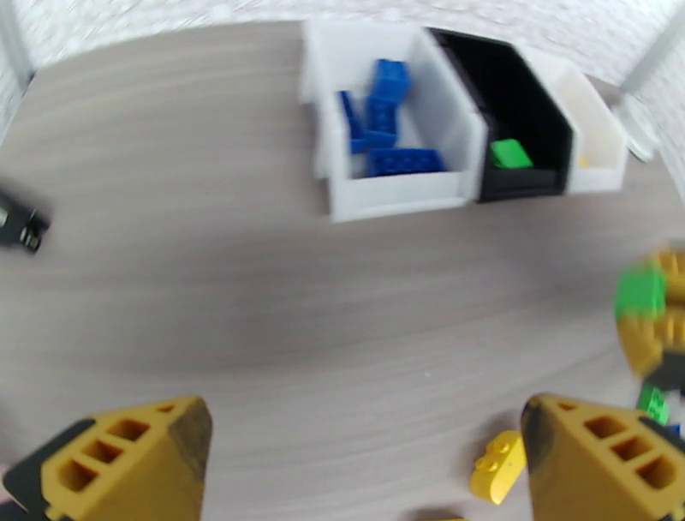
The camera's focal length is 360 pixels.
In the camera view, does sliding the green lego at pixel (640, 294) away from the green brick at pixel (509, 154) mean moving it right or left?
=> Right
Suppose someone exchanges the positions of the green lego at pixel (640, 294) and the yellow lego at pixel (500, 467); where would the green lego at pixel (640, 294) sit relative to the yellow lego at pixel (500, 467) in the photo, left or right?
=> Left
Is a right pan the correct fix for the yellow lego at pixel (500, 467) being off-centre?
=> Yes
If the camera faces along -z, as in OpenGL, which would have the smaller z coordinate, the green brick at pixel (509, 154) or the yellow lego at pixel (500, 467)?
=> The green brick
In a 180-degree rotated copy of this photo, is the gripper to the right of the green brick at pixel (509, 154)?
=> Yes
If we cropped this photo down to only its right half, would the black container at pixel (517, 107) still be in it?
=> Yes
